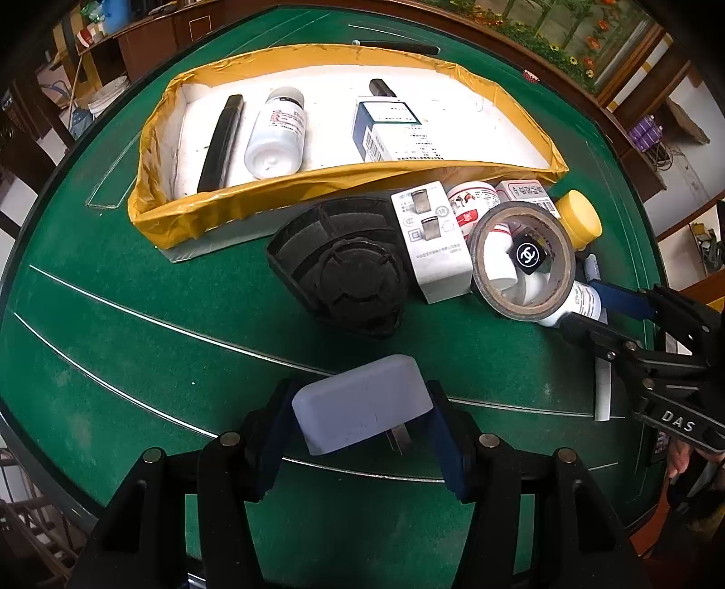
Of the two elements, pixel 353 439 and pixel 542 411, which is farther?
pixel 542 411

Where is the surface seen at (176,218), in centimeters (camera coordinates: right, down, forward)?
(-7.5, -3.9, 9.3)

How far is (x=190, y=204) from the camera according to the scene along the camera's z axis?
9.1cm

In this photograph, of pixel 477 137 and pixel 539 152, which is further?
pixel 477 137

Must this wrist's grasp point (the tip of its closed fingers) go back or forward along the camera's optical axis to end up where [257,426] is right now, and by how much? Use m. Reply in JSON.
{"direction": "back", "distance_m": 0.049}

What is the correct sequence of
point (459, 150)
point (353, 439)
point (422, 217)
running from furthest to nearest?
point (459, 150) → point (422, 217) → point (353, 439)

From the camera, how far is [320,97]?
18.6 centimetres

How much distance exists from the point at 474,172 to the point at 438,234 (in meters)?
0.064

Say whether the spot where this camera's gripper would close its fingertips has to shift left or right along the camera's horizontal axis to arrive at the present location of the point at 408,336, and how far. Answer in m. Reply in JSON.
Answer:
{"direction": "right", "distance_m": 0.027}

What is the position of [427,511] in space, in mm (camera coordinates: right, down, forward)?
(37, 106, 117)

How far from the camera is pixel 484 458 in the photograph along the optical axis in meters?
0.067

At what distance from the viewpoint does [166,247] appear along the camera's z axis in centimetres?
11.0

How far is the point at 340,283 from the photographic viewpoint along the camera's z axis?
0.116 m

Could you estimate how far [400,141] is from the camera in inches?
5.28

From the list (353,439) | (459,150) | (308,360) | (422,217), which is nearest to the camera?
(353,439)

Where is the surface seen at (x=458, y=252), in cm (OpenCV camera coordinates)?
(3.9, -2.3, 10.1)

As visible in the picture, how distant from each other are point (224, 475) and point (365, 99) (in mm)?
208

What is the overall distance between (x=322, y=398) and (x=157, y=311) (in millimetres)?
108

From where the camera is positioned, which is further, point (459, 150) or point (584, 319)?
point (459, 150)

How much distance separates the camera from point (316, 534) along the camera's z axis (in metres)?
0.106

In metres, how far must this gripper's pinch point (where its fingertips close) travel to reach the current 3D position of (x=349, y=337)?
0.024

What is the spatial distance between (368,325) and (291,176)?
0.069 m

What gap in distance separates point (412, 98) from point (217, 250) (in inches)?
8.73

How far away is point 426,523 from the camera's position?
11.5 centimetres

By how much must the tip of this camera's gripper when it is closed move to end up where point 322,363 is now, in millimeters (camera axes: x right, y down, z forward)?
(-16, -10, 1)

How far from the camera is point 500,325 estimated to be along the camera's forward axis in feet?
0.503

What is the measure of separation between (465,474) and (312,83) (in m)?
0.293
